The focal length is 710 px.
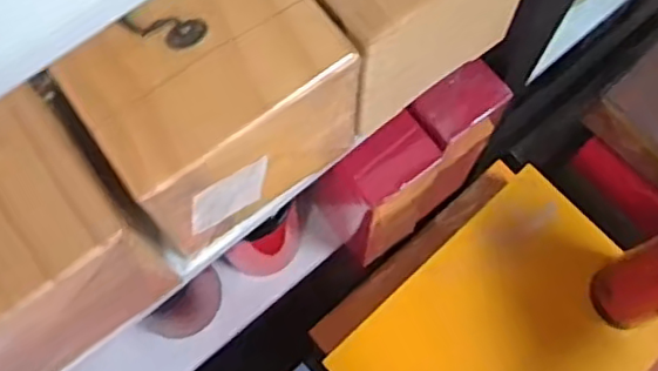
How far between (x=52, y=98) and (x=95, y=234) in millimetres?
96

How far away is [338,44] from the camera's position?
1.366ft

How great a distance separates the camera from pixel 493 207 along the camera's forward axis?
0.874 m

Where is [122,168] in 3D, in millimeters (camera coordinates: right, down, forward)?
(-115, -11, 394)

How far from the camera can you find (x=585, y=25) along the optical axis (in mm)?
1093

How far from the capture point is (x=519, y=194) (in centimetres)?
87.7

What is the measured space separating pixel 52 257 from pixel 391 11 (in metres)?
0.235

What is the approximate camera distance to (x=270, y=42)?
416mm

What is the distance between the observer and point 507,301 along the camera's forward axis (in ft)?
2.794

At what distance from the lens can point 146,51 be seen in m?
0.412

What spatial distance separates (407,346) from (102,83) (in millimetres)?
537

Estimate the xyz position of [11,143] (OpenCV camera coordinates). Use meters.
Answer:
(-0.176, -0.024, 0.393)

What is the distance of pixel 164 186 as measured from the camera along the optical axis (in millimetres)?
388

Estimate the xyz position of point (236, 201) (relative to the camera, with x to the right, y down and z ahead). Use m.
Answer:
(-0.062, 0.009, 0.480)

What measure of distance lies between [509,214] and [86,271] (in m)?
0.605

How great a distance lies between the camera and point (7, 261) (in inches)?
14.78

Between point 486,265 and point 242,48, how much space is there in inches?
21.10

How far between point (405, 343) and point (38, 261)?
53.3 centimetres

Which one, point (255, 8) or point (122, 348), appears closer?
point (255, 8)
